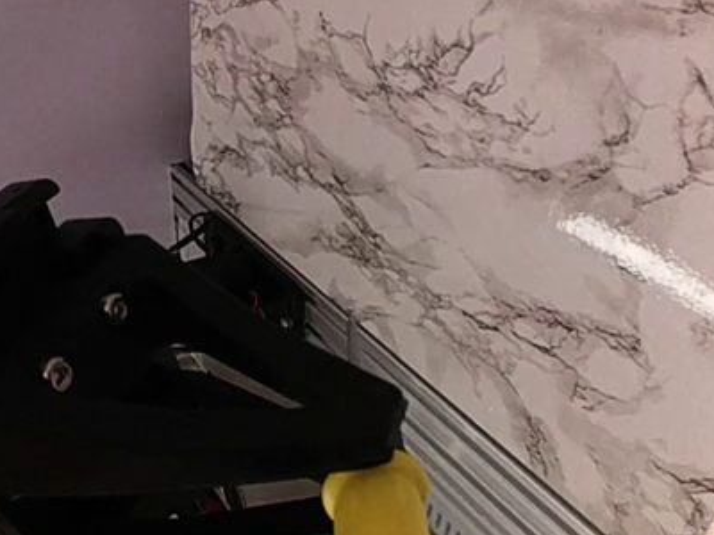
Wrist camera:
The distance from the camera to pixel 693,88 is 9 inches.
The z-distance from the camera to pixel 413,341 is 17 inches.
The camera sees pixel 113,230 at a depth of 5 inches.
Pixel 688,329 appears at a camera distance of 10 inches.
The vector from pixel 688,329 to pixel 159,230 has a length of 27 inches.
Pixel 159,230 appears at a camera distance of 31 inches.
